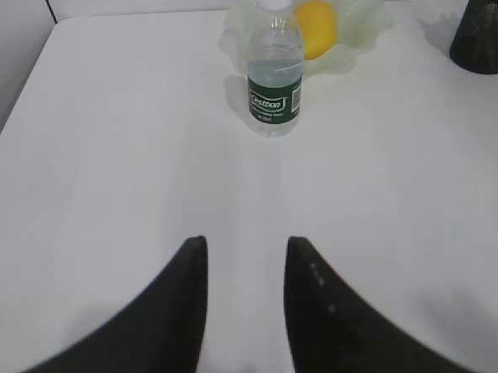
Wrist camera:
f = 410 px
Does the end effector need a leftward or rightward shift to align with the bottle located at (x=275, y=52)? Use a full sentence.
Answer: With the gripper as reference, the bottle located at (x=275, y=52) sits to the right.
Tell me the distance from the viewpoint to the bottle located at (x=275, y=52). Use centimeters. No need to be exact. Use a full sentence.
Answer: The picture puts the bottle located at (x=275, y=52) at a depth of 40 cm.
